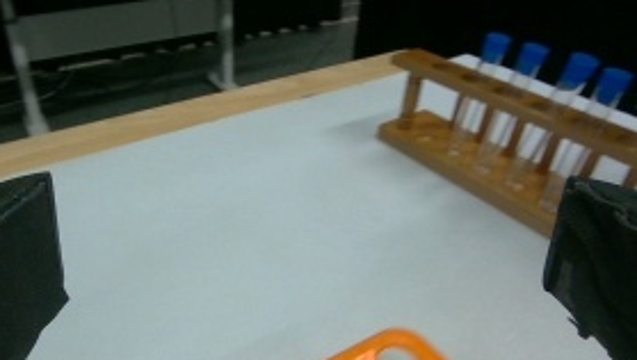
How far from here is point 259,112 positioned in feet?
1.719

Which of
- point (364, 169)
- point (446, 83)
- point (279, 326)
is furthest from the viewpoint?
point (364, 169)

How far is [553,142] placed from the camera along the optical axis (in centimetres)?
42.3

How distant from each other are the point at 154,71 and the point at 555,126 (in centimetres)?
203.1

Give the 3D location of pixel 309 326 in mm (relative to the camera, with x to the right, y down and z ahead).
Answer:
(-6, 88, 299)

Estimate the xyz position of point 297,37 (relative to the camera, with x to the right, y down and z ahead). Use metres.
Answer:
(-0.116, -0.769, 2.669)

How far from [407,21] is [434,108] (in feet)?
3.465

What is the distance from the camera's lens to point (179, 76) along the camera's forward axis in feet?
6.927

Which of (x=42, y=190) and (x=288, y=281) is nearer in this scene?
(x=42, y=190)

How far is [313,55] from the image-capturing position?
246.0 centimetres

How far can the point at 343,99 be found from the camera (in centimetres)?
56.9

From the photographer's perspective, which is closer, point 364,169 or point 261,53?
point 364,169

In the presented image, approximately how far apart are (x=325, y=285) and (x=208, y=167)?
0.165 metres

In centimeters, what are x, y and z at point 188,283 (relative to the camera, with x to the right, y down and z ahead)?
(-8.5, 6.8, 31.6)

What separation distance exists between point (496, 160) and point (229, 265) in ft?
0.841

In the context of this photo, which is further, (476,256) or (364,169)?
(364,169)

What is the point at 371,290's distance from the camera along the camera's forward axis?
0.329 metres

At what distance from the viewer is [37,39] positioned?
5.039 feet

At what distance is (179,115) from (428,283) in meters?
0.343

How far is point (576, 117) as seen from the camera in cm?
37.1

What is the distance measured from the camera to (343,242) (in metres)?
0.364

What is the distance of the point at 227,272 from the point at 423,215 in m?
0.163

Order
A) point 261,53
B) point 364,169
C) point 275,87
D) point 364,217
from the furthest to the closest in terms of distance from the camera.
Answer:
point 261,53 > point 275,87 > point 364,169 > point 364,217
